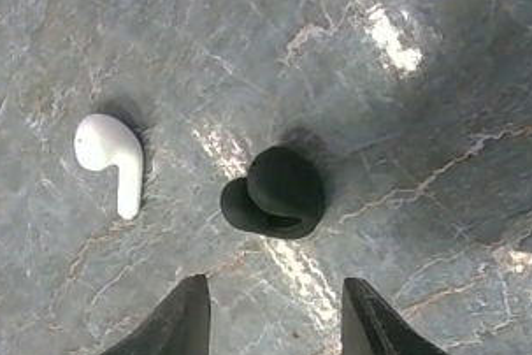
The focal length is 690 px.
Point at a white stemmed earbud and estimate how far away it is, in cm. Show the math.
Pixel: (106, 143)
Edge pixels: (84, 120), (142, 194)
Apparent size = √((142 - 84)² + (194 - 120)²) = 94 px
Physical size ≈ 2.5 cm
Distance = focal length · physical size / apparent size = 690 · 2.5 / 94 = 18.4 cm
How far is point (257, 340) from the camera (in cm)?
19.8
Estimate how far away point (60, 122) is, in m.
0.197
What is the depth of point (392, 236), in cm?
16.1
